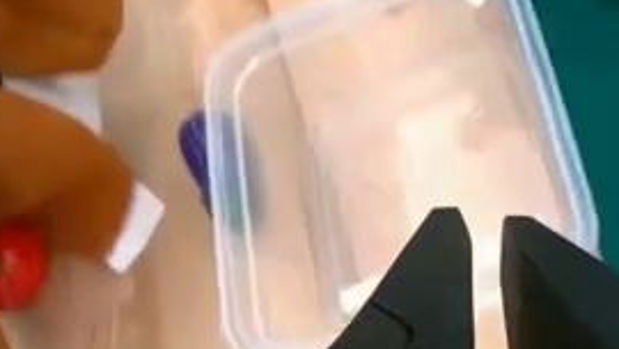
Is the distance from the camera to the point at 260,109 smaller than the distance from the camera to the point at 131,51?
yes
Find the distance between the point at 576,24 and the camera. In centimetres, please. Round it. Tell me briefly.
Roughly 36 cm from the viewpoint.
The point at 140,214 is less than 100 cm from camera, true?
yes
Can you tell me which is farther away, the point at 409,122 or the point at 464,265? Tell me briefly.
The point at 409,122, it's more distant.
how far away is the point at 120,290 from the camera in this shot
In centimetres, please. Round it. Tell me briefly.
The camera is 47 cm from the point at 120,290.
